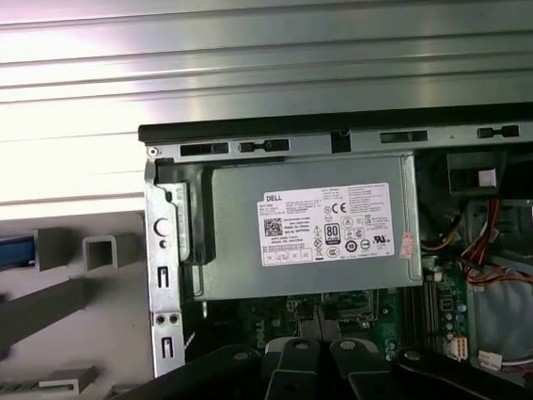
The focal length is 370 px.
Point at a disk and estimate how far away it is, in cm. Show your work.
Location: (8, 250)
Edges: (10, 238), (13, 267)
Size in the image = √((13 - 10)² + (267 - 238)²) = 29 px
Actual size ≈ 2.5 cm
Distance from the camera = focal length × actual size / size in the image = 370 × 2.5 / 29 = 31.9 cm
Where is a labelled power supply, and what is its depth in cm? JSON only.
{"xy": [309, 228], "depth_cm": 21.5}
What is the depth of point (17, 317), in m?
0.265
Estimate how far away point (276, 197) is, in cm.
21.5
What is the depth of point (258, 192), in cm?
21.5
